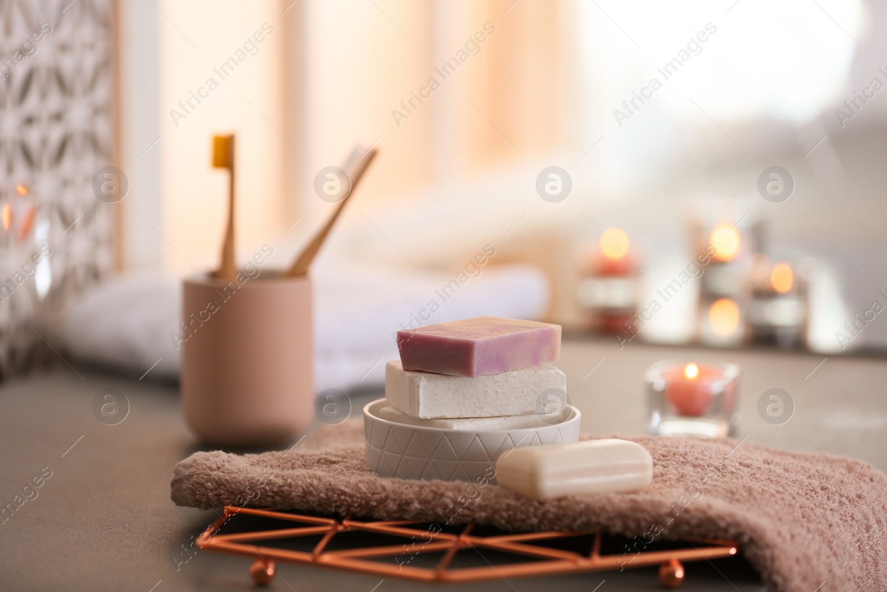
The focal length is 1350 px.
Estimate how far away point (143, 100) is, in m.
1.162
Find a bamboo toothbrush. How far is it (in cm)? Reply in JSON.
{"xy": [229, 237], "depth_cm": 85.4}
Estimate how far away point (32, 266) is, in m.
1.040
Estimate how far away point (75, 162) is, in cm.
108.4
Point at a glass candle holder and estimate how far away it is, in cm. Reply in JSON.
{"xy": [692, 399], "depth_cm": 88.4}
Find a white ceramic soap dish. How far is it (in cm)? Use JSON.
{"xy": [450, 446], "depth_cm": 66.2}
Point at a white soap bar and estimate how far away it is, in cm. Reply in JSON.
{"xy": [471, 421], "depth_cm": 66.5}
